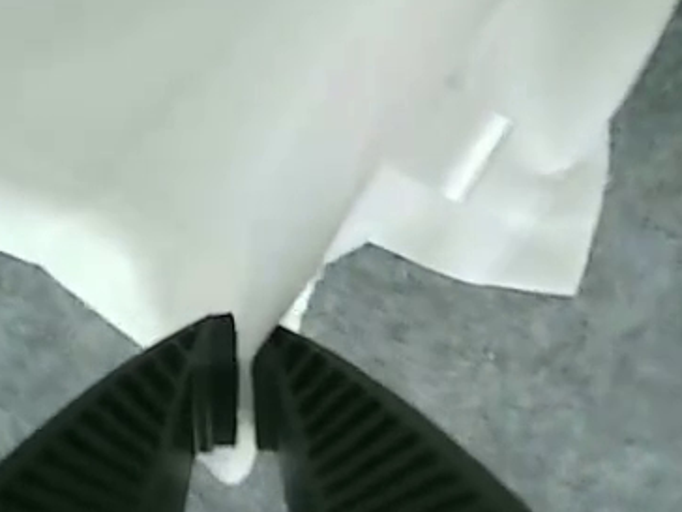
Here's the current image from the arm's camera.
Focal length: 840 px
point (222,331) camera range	12.6 cm.
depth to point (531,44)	13.4 cm.
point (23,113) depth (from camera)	13.3 cm.
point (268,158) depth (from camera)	13.7 cm.
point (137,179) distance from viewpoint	13.9 cm.
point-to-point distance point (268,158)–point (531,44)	4.6 cm.
